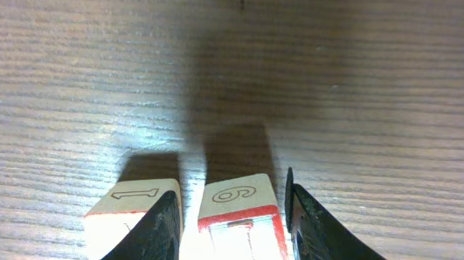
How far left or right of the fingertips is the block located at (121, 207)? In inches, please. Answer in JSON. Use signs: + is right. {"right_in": -1.5}
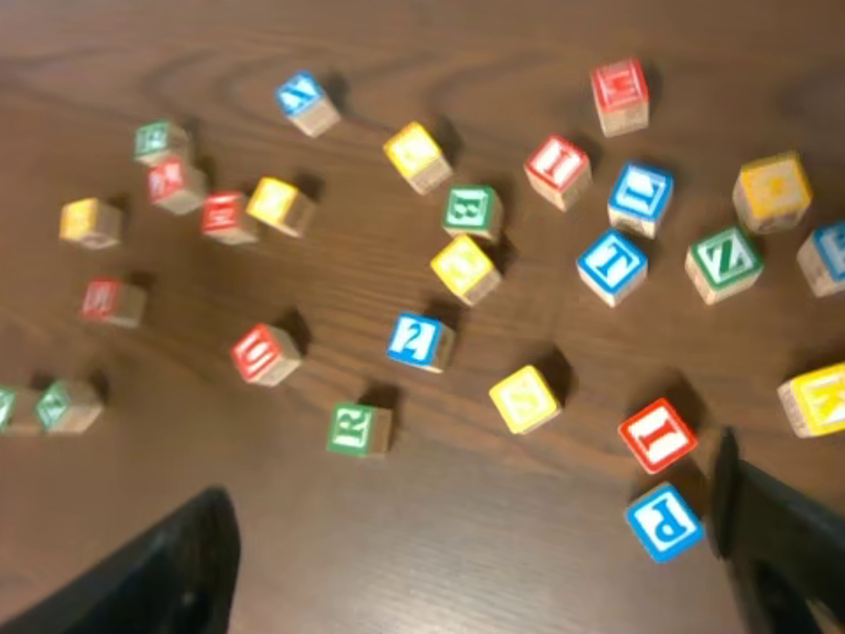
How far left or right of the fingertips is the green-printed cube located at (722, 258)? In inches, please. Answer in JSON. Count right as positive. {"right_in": 5.7}
